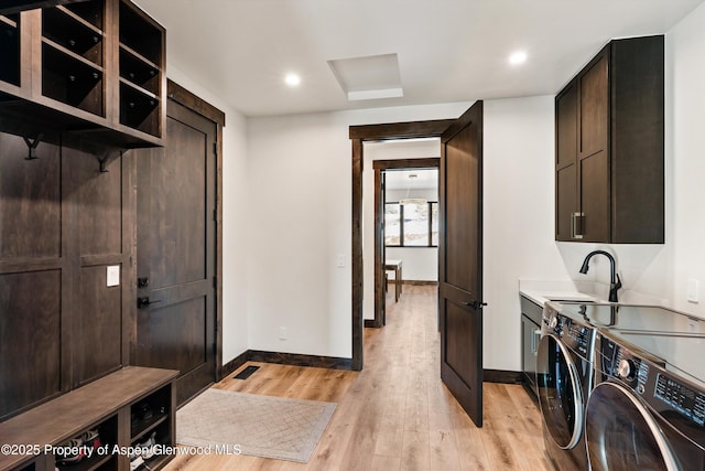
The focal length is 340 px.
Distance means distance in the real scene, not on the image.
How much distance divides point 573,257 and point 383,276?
270 cm

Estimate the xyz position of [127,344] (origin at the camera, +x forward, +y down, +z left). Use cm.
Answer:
(211, 67, 138)

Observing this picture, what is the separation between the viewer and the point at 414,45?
225 cm

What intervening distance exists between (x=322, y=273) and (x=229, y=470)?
186cm

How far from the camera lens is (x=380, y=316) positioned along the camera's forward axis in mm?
5008

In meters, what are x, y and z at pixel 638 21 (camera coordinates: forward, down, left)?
(1.99, -1.23, -1.65)

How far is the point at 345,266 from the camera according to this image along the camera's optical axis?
3.47 meters

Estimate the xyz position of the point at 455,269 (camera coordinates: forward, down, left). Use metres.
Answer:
(2.85, 0.28, -0.85)

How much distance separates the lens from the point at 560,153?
2.94 meters

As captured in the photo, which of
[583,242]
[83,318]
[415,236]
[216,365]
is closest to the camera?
[83,318]

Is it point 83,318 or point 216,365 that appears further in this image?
point 216,365

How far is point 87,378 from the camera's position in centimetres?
186

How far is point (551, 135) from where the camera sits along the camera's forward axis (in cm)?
305

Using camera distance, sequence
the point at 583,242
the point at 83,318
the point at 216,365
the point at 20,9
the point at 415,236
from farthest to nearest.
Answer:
the point at 415,236 > the point at 216,365 > the point at 583,242 > the point at 83,318 > the point at 20,9

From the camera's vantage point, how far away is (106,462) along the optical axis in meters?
1.67

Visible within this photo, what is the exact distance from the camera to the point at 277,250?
3.62 m

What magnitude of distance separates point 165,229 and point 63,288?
0.90 m

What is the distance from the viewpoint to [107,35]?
165 cm

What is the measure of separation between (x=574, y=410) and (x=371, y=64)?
256 cm

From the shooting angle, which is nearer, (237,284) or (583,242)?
(583,242)

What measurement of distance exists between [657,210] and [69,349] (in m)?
3.44

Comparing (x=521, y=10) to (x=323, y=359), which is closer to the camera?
(x=521, y=10)

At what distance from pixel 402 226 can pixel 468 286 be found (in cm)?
661
